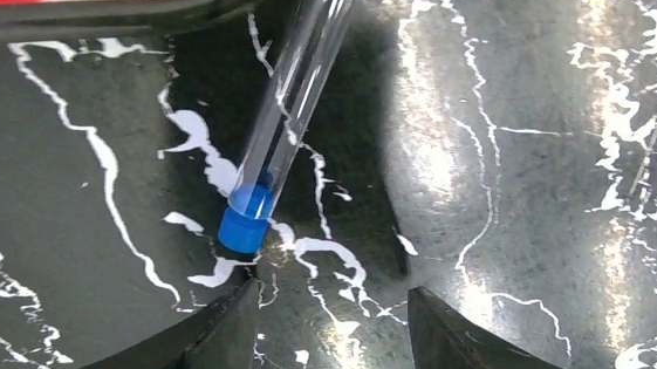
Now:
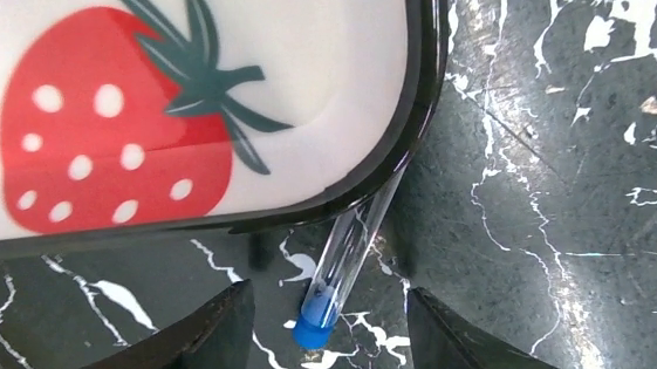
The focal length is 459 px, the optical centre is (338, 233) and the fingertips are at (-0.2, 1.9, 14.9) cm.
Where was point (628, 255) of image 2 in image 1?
[565, 135]
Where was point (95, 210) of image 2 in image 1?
out of view
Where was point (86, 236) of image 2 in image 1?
out of view
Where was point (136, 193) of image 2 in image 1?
out of view
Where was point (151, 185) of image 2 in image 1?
out of view
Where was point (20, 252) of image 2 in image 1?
out of view
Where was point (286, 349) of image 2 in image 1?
[168, 255]
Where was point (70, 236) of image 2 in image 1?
out of view
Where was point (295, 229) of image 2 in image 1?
[178, 64]
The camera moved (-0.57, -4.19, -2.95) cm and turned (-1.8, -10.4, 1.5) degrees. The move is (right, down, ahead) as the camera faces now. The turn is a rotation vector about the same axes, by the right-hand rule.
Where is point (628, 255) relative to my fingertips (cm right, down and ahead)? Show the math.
Match in image 1: (565, 135)
Lens distortion: small
Corrected for the turn = (565, 135) rotated by (1.8, 10.4, -1.5) degrees = (679, 99)
Parallax in y = 99 - 255 = -156 px
Pixels from centre = 99 - 233 = -134 px
Depth = (focal length * move down - pixels from centre * move ahead) / parallax = (459 * (-4.19) - (-134) * (-2.95)) / (-156) = (-1923.21 - 395.3) / (-156) = -2318.51 / (-156) = 14.9 cm
Right of the camera = (x - centre x) * depth / focal length = (628 - 338) * 14.9 / 459 = 9.4 cm
Down from the camera = (y - centre y) * depth / focal length = (255 - 233) * 14.9 / 459 = 0.7 cm
Offset = (right, down, depth) - fingertips = (9.4, 0.7, 14.9) - (-0.2, 1.9, 14.9) = (9.6, -1.2, 0.0) cm
Between the fingers? no
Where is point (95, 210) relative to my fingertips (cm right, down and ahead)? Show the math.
Match in image 1: out of view, so can't triangulate
Depth ~ 13.0 cm
Right of the camera = (x - centre x) * depth / focal length = (95 - 338) * 13.0 / 459 = -6.9 cm
Down from the camera = (y - centre y) * depth / focal length = (210 - 233) * 13.0 / 459 = -0.7 cm
Offset = (right, down, depth) - fingertips = (-6.9, -0.7, 13.0) - (-0.2, 1.9, 14.9) = (-6.7, -2.6, -1.9) cm
Between the fingers? no
